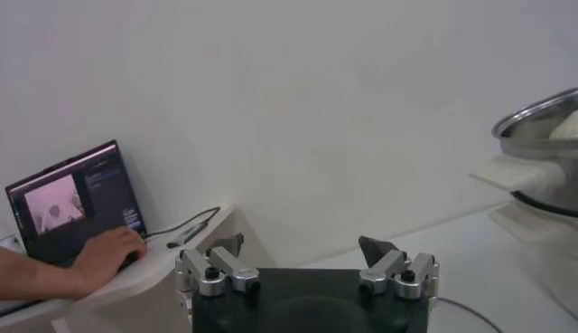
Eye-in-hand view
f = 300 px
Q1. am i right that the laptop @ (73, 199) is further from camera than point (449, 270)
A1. yes

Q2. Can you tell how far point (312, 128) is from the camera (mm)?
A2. approximately 663 millimeters

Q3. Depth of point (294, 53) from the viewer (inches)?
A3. approximately 25.1 inches

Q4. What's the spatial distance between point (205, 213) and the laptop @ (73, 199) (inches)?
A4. approximately 14.5 inches

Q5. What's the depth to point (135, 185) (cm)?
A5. approximately 76.0 centimeters

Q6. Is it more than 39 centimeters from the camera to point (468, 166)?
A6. yes

